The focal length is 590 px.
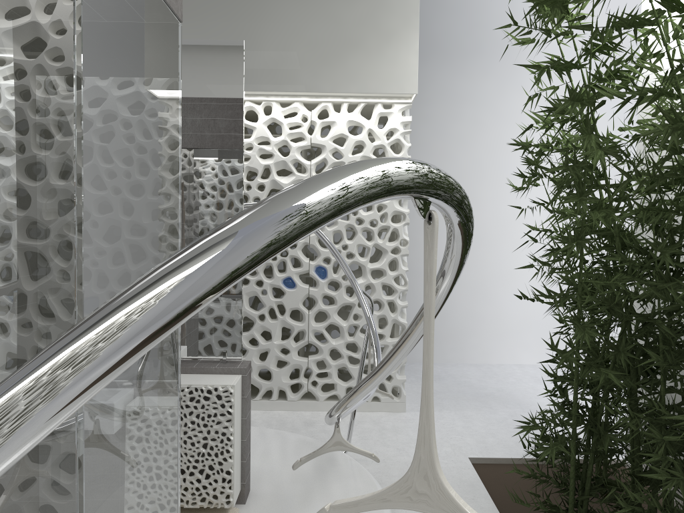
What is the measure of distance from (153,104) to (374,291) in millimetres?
4406

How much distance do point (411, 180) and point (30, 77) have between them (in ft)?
3.02

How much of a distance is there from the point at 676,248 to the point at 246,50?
407cm

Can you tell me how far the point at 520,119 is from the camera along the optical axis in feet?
26.7

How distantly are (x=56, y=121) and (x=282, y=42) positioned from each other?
4.52 metres

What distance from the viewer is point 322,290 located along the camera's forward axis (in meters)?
5.96

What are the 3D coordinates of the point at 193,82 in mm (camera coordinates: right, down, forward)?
(-914, -1070, 3644)

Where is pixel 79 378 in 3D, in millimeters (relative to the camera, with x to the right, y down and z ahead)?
(-218, 102, 493)

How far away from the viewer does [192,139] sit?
3.66m

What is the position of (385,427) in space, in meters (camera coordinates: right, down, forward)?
(0.41, 1.60, 5.56)

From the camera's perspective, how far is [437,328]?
27.1 feet

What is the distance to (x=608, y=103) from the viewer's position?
26.7 feet

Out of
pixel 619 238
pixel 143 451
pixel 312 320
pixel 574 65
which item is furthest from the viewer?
pixel 312 320

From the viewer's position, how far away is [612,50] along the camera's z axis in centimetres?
279

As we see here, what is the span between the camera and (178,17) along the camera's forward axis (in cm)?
198

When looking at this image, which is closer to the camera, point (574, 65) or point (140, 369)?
point (140, 369)

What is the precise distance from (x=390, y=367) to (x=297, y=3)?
428 cm

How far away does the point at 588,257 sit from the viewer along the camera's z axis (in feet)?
27.0

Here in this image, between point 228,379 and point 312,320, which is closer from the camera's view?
point 228,379

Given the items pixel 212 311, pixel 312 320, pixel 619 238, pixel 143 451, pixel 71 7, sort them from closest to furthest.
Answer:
1. pixel 71 7
2. pixel 143 451
3. pixel 619 238
4. pixel 212 311
5. pixel 312 320

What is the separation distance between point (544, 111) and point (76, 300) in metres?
2.56

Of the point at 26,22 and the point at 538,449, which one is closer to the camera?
the point at 26,22

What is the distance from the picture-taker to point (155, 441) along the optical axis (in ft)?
5.94
